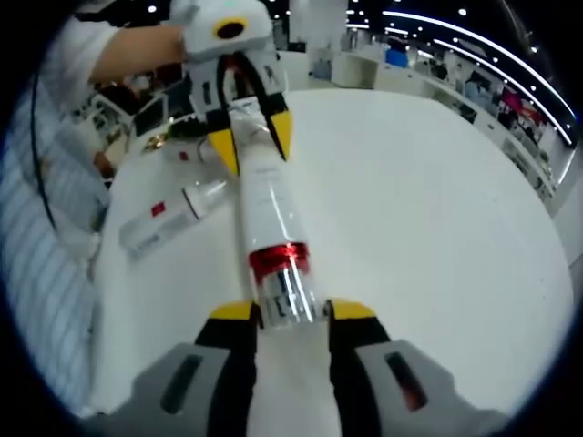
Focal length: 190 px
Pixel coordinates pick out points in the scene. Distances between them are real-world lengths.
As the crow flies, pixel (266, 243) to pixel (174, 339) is 11.1 centimeters.
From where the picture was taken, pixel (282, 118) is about 16.4 centimeters away.
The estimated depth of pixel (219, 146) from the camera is 15.7 centimeters.
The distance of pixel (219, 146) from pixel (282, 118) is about 6.4 centimeters.
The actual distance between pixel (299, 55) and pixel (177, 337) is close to 215.8 centimeters.
